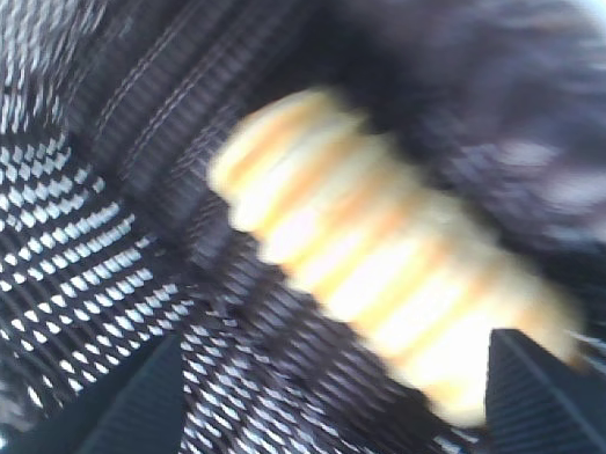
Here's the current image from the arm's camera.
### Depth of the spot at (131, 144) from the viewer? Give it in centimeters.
24 centimeters

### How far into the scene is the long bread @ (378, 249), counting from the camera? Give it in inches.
8 inches

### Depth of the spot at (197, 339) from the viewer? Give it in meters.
0.24 meters

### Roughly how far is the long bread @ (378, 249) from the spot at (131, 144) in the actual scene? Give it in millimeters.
113 millimeters

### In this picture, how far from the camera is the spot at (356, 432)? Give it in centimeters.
24 centimeters

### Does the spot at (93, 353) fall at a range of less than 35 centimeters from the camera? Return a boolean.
true

